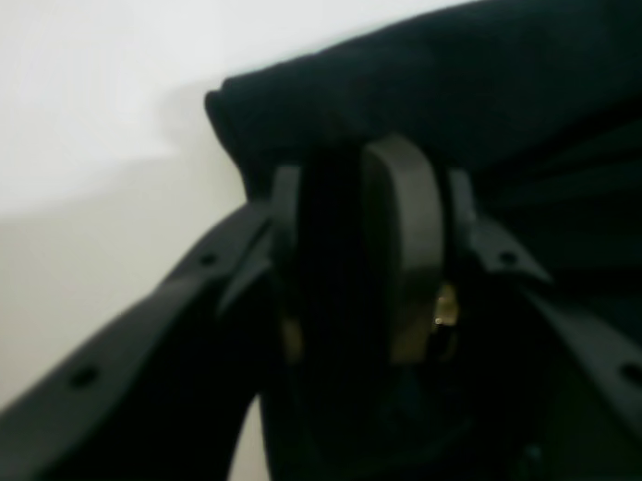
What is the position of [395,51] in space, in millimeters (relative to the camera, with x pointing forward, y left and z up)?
(115, -18, 45)

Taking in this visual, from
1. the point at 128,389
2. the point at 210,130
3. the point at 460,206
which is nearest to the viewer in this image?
the point at 128,389

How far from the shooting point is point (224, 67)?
0.418 feet

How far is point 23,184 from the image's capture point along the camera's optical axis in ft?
0.511

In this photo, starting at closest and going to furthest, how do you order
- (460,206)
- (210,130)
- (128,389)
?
(128,389)
(460,206)
(210,130)

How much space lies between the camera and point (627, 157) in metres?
0.120

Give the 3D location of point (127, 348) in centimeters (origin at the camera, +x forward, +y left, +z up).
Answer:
(6.9, 2.5, -1.4)

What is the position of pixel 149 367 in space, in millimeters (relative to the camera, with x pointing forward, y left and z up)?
(66, 21, -16)

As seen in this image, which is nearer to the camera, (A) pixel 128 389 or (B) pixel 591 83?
(A) pixel 128 389

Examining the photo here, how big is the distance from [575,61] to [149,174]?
4.54 inches

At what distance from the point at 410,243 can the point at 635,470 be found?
0.166 ft

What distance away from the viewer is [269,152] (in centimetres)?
12.3

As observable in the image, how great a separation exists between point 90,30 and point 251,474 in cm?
14.0

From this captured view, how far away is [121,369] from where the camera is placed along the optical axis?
0.065 m

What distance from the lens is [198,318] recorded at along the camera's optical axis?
78 millimetres

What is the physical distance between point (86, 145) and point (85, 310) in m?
0.054

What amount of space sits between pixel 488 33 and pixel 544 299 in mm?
70

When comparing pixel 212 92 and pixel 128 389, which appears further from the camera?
pixel 212 92

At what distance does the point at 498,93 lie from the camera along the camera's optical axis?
11.8 centimetres

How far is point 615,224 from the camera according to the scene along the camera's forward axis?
12.4cm

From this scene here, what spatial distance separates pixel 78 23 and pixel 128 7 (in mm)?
15

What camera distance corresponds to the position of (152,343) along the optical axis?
69mm
